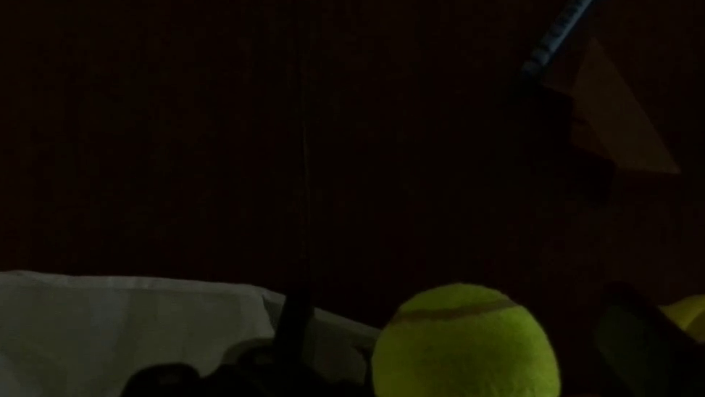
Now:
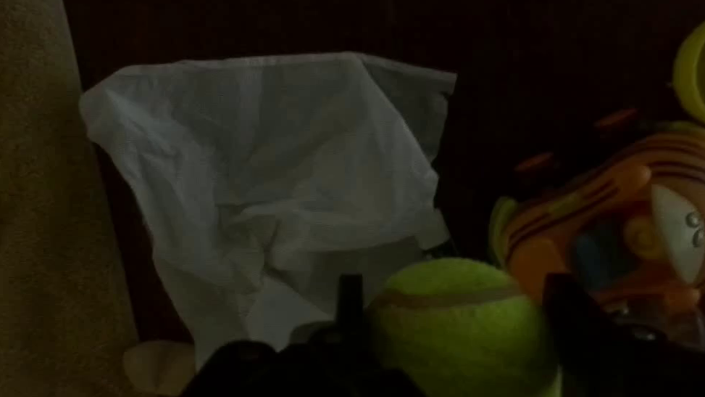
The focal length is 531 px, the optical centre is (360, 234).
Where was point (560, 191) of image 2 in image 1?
out of view
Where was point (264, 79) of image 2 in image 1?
[129, 306]
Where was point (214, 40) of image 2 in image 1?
[74, 247]
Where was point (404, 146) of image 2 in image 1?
out of view
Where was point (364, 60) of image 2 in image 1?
[265, 297]
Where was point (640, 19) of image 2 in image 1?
[598, 290]
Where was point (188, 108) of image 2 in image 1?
[12, 333]
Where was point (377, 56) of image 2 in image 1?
[284, 293]
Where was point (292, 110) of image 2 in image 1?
[160, 351]
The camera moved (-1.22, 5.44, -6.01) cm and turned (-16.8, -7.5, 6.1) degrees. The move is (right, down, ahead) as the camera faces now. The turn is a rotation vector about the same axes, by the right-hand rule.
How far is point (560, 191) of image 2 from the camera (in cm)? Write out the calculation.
In image 1: out of view, so can't triangulate
Depth: about 25.7 cm
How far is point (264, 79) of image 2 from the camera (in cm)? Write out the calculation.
In image 1: (129, 306)
Lens distortion: small
With the camera's turn undone = (129, 306) rotated by (16.8, 7.5, -6.1) degrees = (209, 169)
Disparity in y = 169 - 79 = 90 px
Pixels from centre = 169 - 234 = -65 px
Depth = (focal length * move down - pixels from centre * move ahead) / disparity = (531 * 5.44 - (-65) * (-6.01)) / 90 = (2888.64 - 390.65) / 90 = 2497.99 / 90 = 27.8 cm
